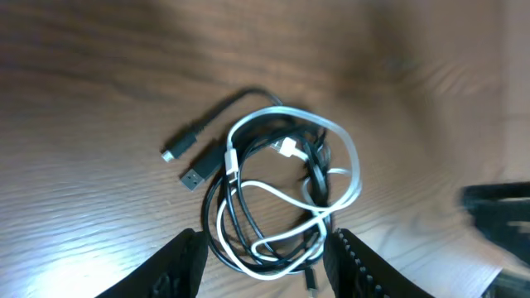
Input: please estimate depth for the black USB plug near (207, 165)
I need it in mm.
Output: 204
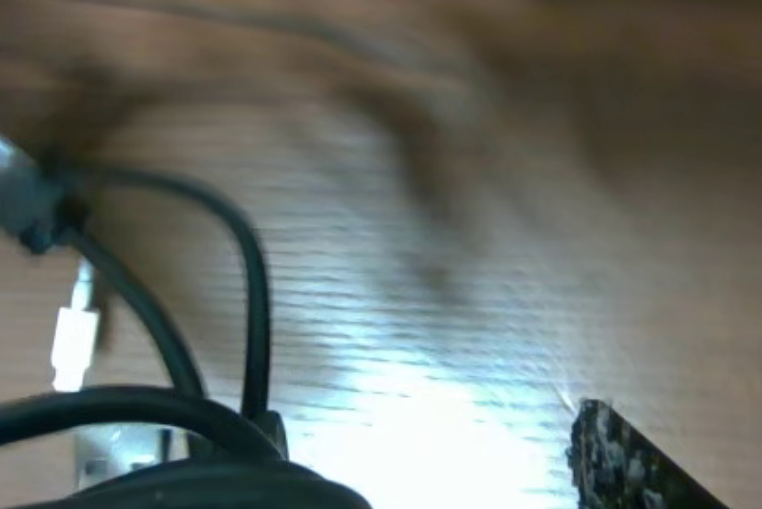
Input: please estimate depth for the white USB plug
I need it in mm.
Output: 181
